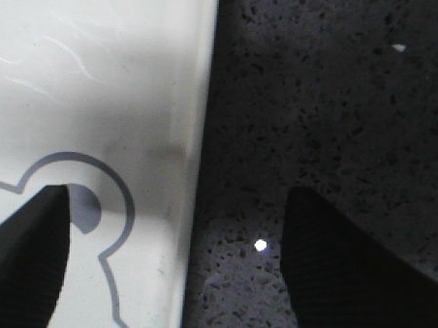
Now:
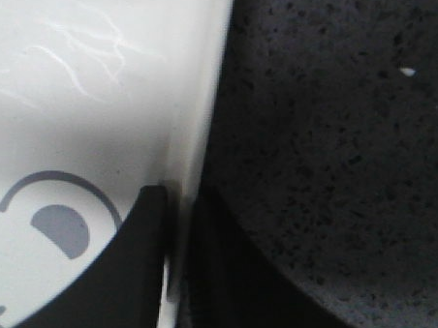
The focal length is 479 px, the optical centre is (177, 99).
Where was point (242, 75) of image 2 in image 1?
[253, 60]
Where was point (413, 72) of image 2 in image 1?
[404, 47]
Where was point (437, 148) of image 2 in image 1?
[430, 115]
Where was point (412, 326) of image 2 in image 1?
hidden
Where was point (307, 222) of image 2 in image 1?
[318, 190]
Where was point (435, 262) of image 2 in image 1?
[436, 220]
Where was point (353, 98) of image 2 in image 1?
[352, 74]
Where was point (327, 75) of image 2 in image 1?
[328, 55]
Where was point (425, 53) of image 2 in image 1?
[414, 30]
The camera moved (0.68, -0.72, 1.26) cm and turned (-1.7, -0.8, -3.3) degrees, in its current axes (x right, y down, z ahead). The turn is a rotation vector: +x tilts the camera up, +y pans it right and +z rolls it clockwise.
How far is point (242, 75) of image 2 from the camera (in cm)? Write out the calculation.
Match in image 1: (253, 60)
Lens distortion: small
Without the rotation = (253, 60) rotated by (1.7, 0.8, 3.3) degrees = (263, 50)
Disparity in y = 50 − 75 = -25 px
Pixels from centre = 50 − 99 = -49 px
Depth = (focal length × move down − pixels from centre × move ahead) ÷ disparity = (479 × (-0.72) − (-49) × 1.26) ÷ (-25) = (-344.88 − (-61.74)) ÷ (-25) = -283.14 ÷ (-25) = 11.3 cm
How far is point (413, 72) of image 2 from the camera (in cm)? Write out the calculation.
Match in image 1: (404, 47)
Lens distortion: small
Without the rotation = (404, 47) rotated by (1.7, 0.8, 3.3) degrees = (416, 46)
Disparity in y = 46 − 72 = -26 px
Pixels from centre = 46 − 99 = -53 px
Depth = (focal length × move down − pixels from centre × move ahead) ÷ disparity = (479 × (-0.72) − (-53) × 1.26) ÷ (-26) = (-344.88 − (-66.78)) ÷ (-26) = -278.1 ÷ (-26) = 10.7 cm
